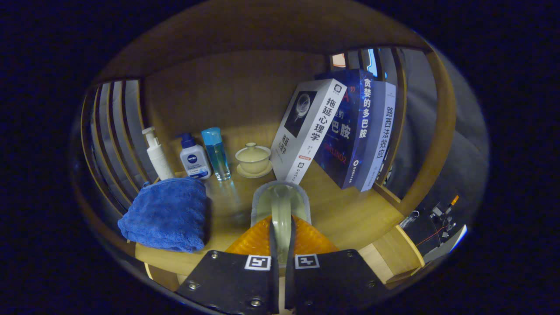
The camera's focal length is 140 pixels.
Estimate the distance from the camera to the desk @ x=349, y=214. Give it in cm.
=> 22.4 centimetres.
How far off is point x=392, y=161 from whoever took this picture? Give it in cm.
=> 22.0 centimetres.
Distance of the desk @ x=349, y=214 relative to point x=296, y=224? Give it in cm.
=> 15.6 centimetres.
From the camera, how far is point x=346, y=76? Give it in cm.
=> 18.6 centimetres.
